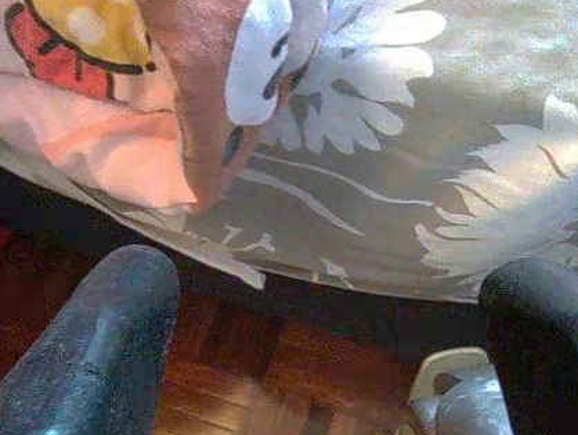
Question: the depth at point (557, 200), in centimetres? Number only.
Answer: 23.1

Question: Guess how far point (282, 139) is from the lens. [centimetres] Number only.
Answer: 26.8

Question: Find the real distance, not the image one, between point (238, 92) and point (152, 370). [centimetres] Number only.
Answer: 10.6

